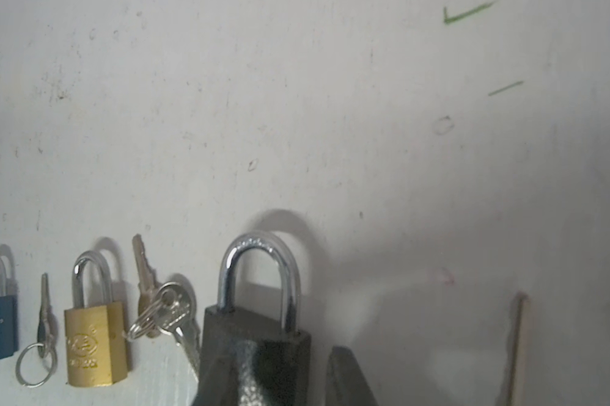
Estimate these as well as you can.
<question>Which way, left or right, should the steel shackle @ (255, 240) be dragged across the image to reach the worn brass padlock @ (96, 345)?</question>
<answer>left</answer>
<question>In the image, to move the steel shackle @ (255, 240) to the dark padlock @ (268, 347), is the direction down or up?</question>
<answer>down</answer>
<question>For the worn brass padlock @ (96, 345) to reach the steel shackle @ (255, 240), which vertical direction in the image does it need to move?</question>
<answer>up</answer>
